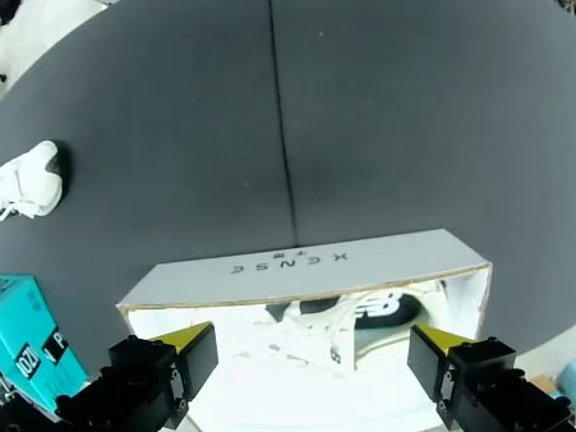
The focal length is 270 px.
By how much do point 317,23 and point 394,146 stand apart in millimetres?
163

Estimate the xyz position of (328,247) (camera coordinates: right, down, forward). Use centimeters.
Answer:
(4.5, 3.5, 29.5)

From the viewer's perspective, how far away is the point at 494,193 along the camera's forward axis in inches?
10.58

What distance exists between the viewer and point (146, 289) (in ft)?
0.864

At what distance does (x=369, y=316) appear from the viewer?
0.866 feet

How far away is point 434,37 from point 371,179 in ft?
0.636

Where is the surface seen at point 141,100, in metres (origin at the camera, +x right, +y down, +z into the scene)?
(-0.183, -0.142, 0.275)

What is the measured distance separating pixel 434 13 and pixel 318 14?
0.142 m

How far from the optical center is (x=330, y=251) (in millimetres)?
283

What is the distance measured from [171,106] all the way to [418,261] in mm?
312

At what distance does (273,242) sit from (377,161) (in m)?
0.146

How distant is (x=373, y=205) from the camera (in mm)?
287

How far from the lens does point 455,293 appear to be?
0.797 feet

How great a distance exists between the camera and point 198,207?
0.305 meters

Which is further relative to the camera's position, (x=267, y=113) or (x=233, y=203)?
(x=233, y=203)

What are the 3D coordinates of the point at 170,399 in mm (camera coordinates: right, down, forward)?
(-38, 55, 63)

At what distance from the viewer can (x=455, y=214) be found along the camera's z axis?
11.06 inches

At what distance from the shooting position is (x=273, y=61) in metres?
0.256

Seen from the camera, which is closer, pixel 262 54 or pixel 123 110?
pixel 262 54

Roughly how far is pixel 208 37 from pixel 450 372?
1.142 feet

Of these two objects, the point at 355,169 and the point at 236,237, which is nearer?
the point at 355,169
